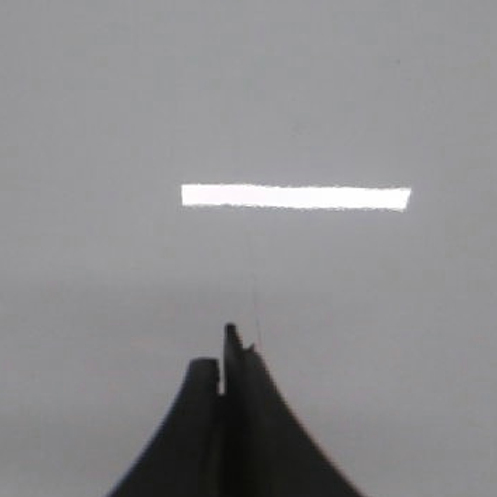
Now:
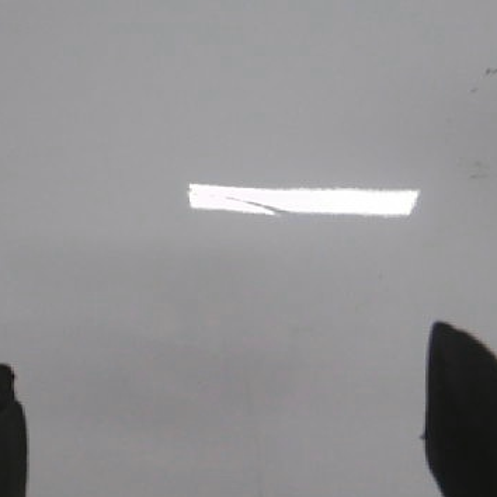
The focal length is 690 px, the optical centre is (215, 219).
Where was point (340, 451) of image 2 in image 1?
[353, 268]
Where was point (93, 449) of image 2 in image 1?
[57, 273]
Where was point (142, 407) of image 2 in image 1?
[116, 222]
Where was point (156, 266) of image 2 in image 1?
[130, 53]
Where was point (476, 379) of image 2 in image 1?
on the gripper
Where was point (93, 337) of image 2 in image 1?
[56, 140]
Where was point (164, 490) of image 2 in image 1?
[144, 319]
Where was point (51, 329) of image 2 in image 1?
[5, 131]
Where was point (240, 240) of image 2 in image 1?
[230, 21]
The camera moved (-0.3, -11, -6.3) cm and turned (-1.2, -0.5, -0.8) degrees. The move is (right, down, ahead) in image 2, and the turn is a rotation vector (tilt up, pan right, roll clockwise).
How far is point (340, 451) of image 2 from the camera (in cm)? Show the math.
Same point in image 1: (353, 268)
Lens distortion: small
Without the rotation = (353, 268) rotated by (1.2, 0.5, 0.8) degrees = (358, 256)
Disparity in y = 256 - 451 = -195 px
Pixels from centre = 256 - 219 = 37 px
Depth = (focal length * move down - pixels from centre * move ahead) / disparity = (690 * (-11) - 37 * (-6.3)) / (-195) = (-7590 - (-233.1)) / (-195) = -7356.9 / (-195) = 37.7 cm
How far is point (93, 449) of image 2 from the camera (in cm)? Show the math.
Same point in image 1: (57, 273)
Lens distortion: small
Without the rotation = (57, 273) rotated by (1.2, 0.5, 0.8) degrees = (63, 256)
Disparity in y = 256 - 449 = -193 px
Pixels from centre = 256 - 219 = 37 px
Depth = (focal length * move down - pixels from centre * move ahead) / disparity = (690 * (-11) - 37 * (-6.3)) / (-193) = (-7590 - (-233.1)) / (-193) = -7356.9 / (-193) = 38.1 cm
